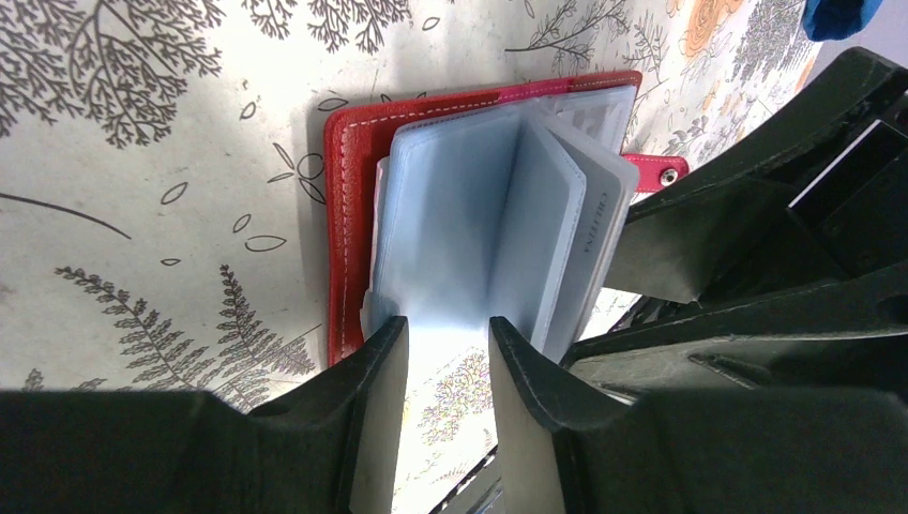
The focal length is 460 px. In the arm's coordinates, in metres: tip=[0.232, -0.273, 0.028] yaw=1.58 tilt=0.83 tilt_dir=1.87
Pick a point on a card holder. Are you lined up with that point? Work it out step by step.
Card holder: at (348, 214)
Where the gripper would land if lowered vertically: (427, 304)
Gap right in the picture ~ -0.023 m
Gap up in the picture ~ 0.044 m
Picture right, in the arm's axes = (cos(yaw), sin(yaw)) = (cos(1.58), sin(1.58)) = (-0.009, 1.000)
Picture up, in the arm's axes = (-sin(yaw), cos(yaw)) = (-1.000, -0.009)
Move = gap right * picture right + gap up * picture up = -0.023 * (-0.009, 1.000) + 0.044 * (-1.000, -0.009) = (-0.044, -0.023) m
New position = tip + move = (0.232, -0.273) + (-0.044, -0.023) = (0.188, -0.296) m
Distance to move = sqrt((-0.044)**2 + (-0.023)**2) = 0.050 m
Lined up (within 0.02 m)? 0.050 >= 0.02, so no
